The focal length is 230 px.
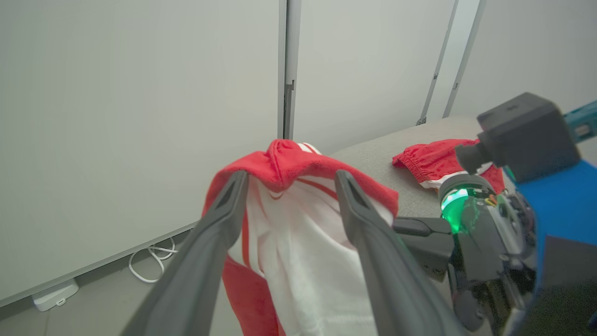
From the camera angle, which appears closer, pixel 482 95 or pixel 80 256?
pixel 80 256

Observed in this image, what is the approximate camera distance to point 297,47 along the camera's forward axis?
723 mm

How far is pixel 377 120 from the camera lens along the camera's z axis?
3.884 feet

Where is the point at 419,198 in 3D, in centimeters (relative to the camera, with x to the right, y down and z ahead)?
(23.9, 7.3, 44.6)

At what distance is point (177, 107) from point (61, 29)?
25.1 centimetres

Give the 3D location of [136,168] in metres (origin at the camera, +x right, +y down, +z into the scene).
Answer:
(-0.414, 0.018, 0.570)

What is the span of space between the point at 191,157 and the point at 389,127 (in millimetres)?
1061

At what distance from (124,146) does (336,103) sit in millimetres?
731

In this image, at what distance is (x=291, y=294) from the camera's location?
0.129 meters

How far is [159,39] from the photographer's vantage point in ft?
1.627

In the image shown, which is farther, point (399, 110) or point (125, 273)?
point (399, 110)

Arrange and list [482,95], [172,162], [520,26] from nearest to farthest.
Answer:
1. [172,162]
2. [520,26]
3. [482,95]

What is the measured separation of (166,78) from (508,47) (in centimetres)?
144.9

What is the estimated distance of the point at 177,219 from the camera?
70.1 cm

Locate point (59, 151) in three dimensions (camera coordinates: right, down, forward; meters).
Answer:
(-0.510, -0.020, 0.458)

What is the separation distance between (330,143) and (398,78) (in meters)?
0.507

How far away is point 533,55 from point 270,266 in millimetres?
1462

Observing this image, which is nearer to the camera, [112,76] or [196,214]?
[112,76]

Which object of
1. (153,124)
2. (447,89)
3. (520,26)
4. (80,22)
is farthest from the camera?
(447,89)

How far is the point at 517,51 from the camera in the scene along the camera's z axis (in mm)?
1011

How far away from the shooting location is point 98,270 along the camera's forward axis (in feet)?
2.148

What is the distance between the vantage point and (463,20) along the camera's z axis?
1.158 metres

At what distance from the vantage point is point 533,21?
3.067 feet
